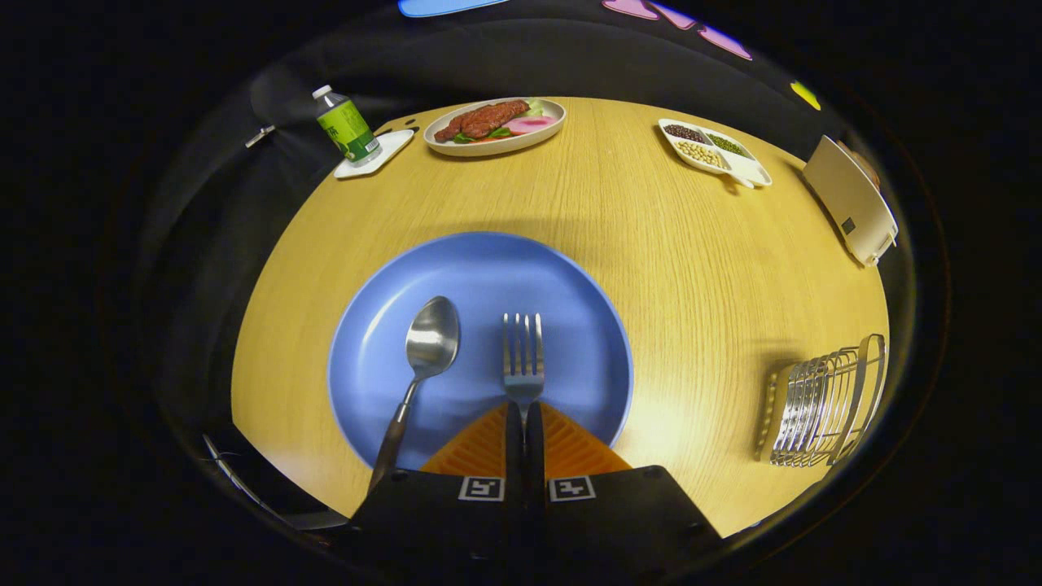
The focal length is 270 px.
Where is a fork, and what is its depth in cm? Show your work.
Pixel: (523, 351)
Edge pixels: (503, 370), (543, 369)
Size in the image = sqrt((543 - 503)**2 + (370 - 369)**2) = 40 px
Actual size ~ 2.4 cm
Distance from the camera = focal length * actual size / size in the image = 270 * 2.4 / 40 = 16.2 cm
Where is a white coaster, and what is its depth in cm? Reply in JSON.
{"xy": [396, 139], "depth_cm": 33.3}
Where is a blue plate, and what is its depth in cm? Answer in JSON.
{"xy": [501, 273], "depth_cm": 19.0}
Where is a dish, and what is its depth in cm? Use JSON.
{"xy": [483, 147], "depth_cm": 24.7}
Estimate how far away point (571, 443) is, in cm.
9.7
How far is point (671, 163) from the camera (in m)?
0.238
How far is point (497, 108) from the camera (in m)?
0.286
